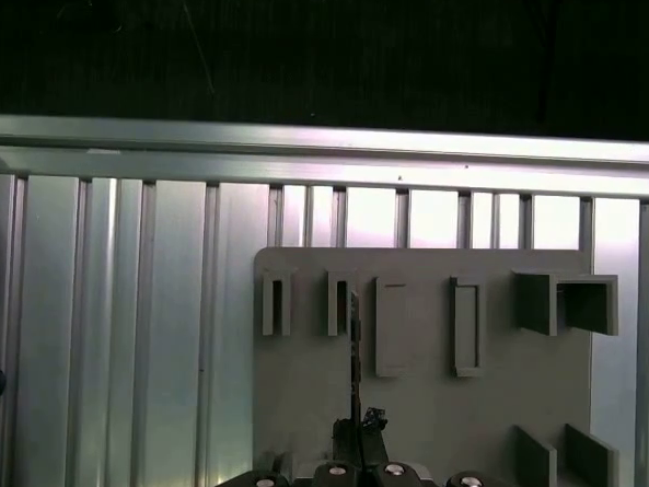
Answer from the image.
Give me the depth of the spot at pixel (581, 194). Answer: 0.273 m
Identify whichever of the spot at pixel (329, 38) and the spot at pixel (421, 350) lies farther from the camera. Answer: the spot at pixel (329, 38)
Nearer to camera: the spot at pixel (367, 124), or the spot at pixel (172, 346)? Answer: the spot at pixel (172, 346)
